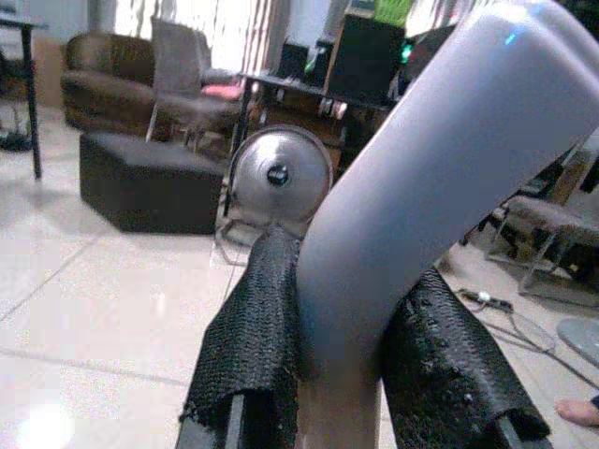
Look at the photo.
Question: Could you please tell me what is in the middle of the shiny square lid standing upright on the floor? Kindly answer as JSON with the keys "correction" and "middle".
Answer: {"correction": "The shiny lid is round, not square.", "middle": "a dark knob"}

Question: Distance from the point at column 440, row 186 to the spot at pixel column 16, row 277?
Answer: 126.4 centimetres

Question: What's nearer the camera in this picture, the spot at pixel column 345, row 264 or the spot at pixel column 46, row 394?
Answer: the spot at pixel column 345, row 264

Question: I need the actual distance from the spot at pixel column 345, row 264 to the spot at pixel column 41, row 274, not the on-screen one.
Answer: 125.0 centimetres

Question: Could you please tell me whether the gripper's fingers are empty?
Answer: No, they're holding something.

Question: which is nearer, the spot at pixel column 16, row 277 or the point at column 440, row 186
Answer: the point at column 440, row 186

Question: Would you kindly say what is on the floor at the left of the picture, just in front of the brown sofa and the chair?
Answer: It is a low, dark, box-shaped object that looks like a footstool.

